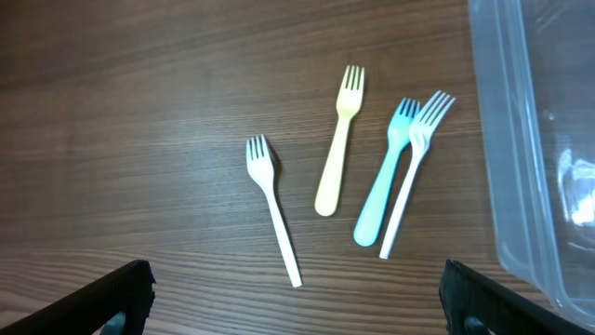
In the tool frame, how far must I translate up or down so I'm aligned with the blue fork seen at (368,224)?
down: 111 mm
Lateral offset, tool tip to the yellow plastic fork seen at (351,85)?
right: 59 mm
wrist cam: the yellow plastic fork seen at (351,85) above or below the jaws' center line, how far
up: 9 mm
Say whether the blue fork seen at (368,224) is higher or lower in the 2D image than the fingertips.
higher
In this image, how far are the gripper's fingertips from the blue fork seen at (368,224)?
218 mm
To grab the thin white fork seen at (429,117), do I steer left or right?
right
